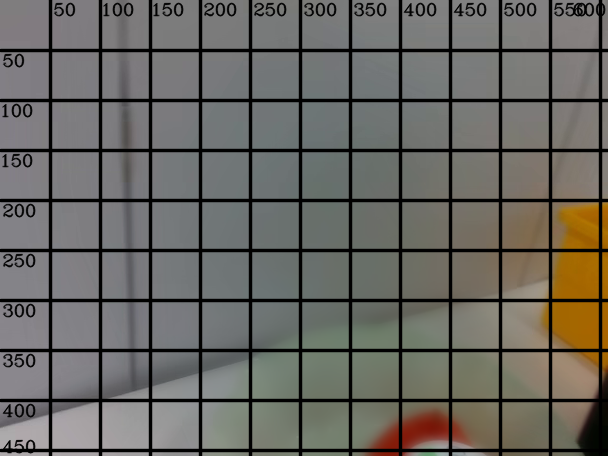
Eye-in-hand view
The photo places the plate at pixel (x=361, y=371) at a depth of 0.417m.
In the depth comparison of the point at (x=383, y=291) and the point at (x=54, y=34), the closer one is the point at (x=54, y=34).
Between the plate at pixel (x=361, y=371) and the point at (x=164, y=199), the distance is 0.185m.
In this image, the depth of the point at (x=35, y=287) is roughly 0.355m.
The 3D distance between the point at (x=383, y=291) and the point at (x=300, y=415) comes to 0.157m.
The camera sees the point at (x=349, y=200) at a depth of 0.446m.
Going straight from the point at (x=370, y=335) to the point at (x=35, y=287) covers 0.225m.
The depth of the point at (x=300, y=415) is 0.398m.
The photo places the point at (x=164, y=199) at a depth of 0.369m.
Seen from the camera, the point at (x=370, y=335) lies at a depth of 0.419m.
